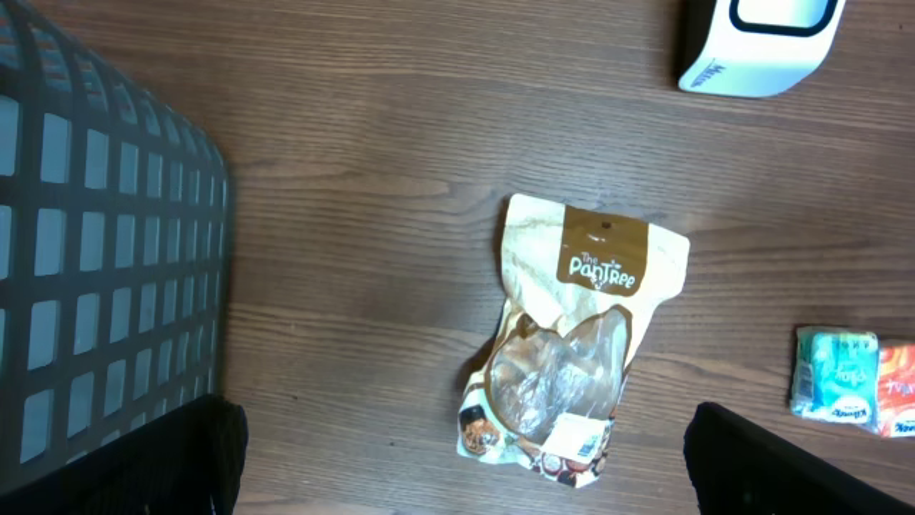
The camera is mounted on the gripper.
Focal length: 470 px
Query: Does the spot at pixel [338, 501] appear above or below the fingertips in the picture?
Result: below
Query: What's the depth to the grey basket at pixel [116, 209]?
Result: roughly 224 mm
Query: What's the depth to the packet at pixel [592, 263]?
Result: roughly 353 mm
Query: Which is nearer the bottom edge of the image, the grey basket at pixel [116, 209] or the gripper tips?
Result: the gripper tips
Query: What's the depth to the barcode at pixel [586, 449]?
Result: roughly 372 mm
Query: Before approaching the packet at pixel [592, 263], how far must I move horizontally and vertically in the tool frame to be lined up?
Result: right 100 mm, down 87 mm
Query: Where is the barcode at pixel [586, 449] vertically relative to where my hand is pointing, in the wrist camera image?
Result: down 230 mm
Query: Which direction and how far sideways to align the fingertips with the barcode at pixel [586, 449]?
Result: right 102 mm
